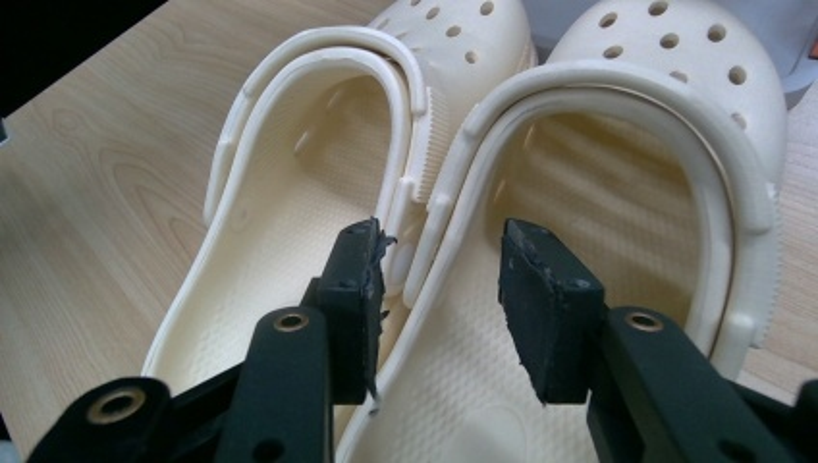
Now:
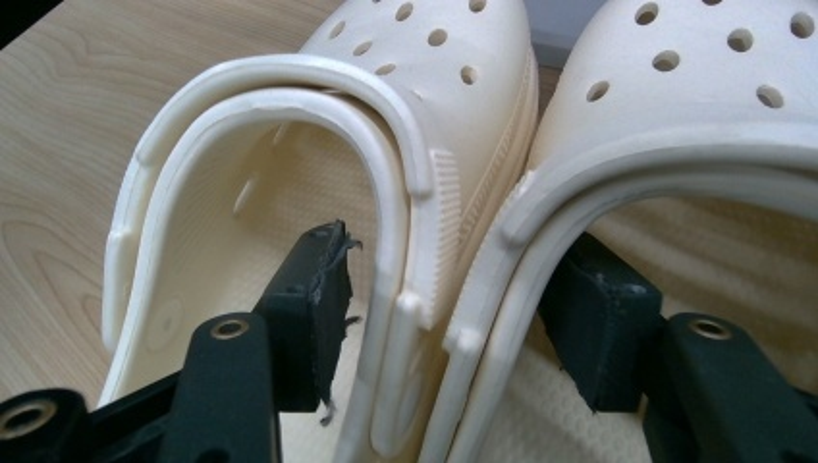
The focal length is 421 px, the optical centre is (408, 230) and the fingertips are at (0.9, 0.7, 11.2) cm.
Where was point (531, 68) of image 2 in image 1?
[531, 63]
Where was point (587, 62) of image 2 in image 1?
[559, 52]
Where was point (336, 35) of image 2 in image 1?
[382, 27]
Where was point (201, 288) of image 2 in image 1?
[267, 198]
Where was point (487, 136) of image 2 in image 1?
[475, 95]
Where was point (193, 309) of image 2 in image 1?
[260, 212]
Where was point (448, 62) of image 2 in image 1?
[458, 48]
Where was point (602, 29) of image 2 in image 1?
[575, 30]
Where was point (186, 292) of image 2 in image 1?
[257, 195]
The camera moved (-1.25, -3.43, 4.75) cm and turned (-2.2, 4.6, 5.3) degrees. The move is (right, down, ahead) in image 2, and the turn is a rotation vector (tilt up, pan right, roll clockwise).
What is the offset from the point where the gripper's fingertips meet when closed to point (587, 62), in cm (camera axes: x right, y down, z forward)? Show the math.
In image 1: (559, 52)
Lens distortion: small
With the camera's turn undone = (559, 52) rotated by (2.2, -4.6, -5.3) degrees = (507, 25)
Parallax in x = 507 − 587 = -80 px
Pixels from centre = 507 − 408 = 99 px
Depth = (focal length × move right − pixels from centre × move ahead) / parallax = (421 × (-1.25) − 99 × 4.75) / (-80) = (-526.25 − 470.25) / (-80) = -996.5 / (-80) = 12.5 cm
Right of the camera = (x − centre x) × depth / focal length = (587 − 408) × 12.5 / 421 = 5.3 cm
Down from the camera = (y − centre y) × depth / focal length = (62 − 230) × 12.5 / 421 = -5.0 cm
From the fingertips = (right, down, depth) − fingertips = (5.3, -5.0, 12.5) − (0.9, 0.7, 11.2) = (4.4, -5.7, 1.3) cm
If I closed now, would that point be between the fingertips? no
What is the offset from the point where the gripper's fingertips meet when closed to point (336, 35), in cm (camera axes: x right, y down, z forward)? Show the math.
In image 1: (382, 27)
Lens distortion: small
With the camera's turn undone = (382, 27) rotated by (2.2, -4.6, -5.3) degrees = (327, 9)
Parallax in y = 9 − 35 = -26 px
Pixels from centre = 9 − 230 = -221 px
Depth = (focal length × move down − pixels from centre × move ahead) / parallax = (421 × (-3.43) − (-221) × 4.75) / (-26) = (-1444.03 − (-1049.75)) / (-26) = -394.28 / (-26) = 15.2 cm
Right of the camera = (x − centre x) × depth / focal length = (336 − 408) × 15.2 / 421 = -2.6 cm
Down from the camera = (y − centre y) × depth / focal length = (35 − 230) × 15.2 / 421 = -7.0 cm
From the fingertips = (right, down, depth) − fingertips = (-2.6, -7.0, 15.2) − (0.9, 0.7, 11.2) = (-3.5, -7.7, 4.0) cm
If I closed now, would that point be between the fingertips? no
